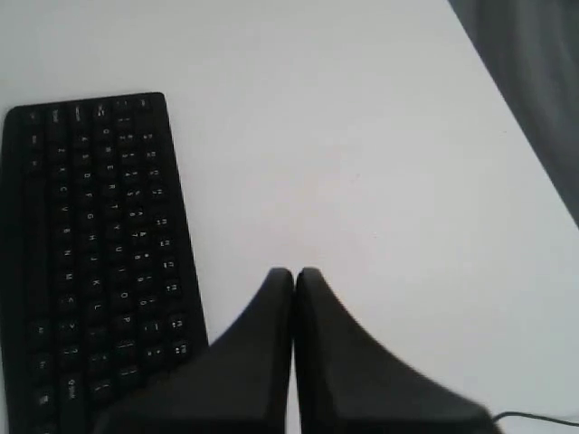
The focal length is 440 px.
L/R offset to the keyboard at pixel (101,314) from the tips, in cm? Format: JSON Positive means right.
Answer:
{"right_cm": -14.0}
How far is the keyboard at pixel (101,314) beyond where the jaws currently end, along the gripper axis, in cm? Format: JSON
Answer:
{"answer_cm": 18.6}
